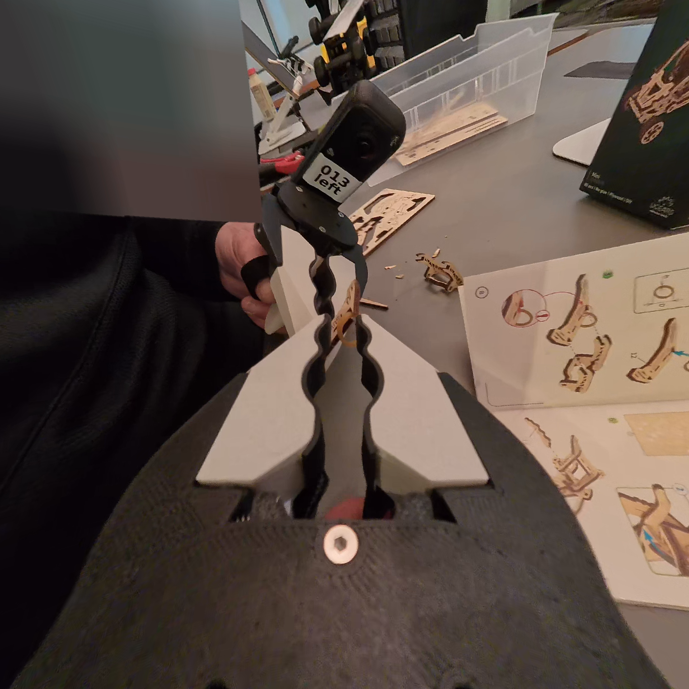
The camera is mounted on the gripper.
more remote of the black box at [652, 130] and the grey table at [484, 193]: the grey table
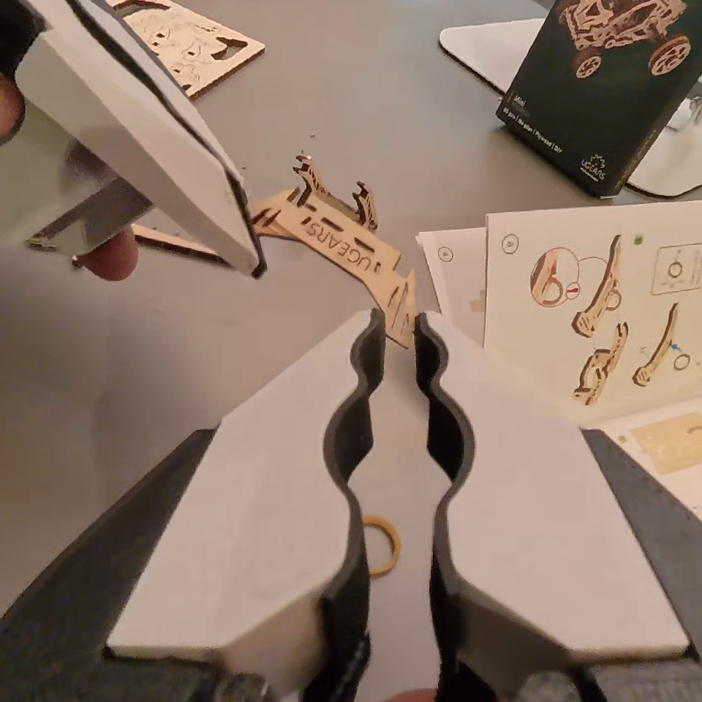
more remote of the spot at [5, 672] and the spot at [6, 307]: the spot at [6, 307]
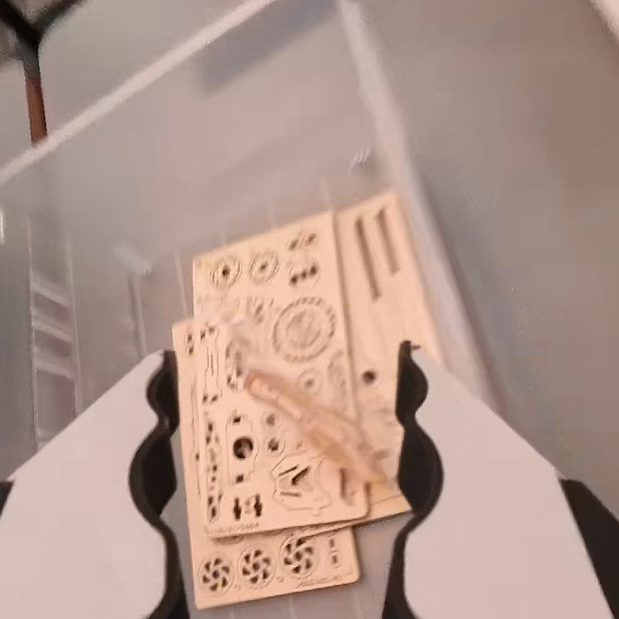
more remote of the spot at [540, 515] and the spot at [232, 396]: the spot at [232, 396]
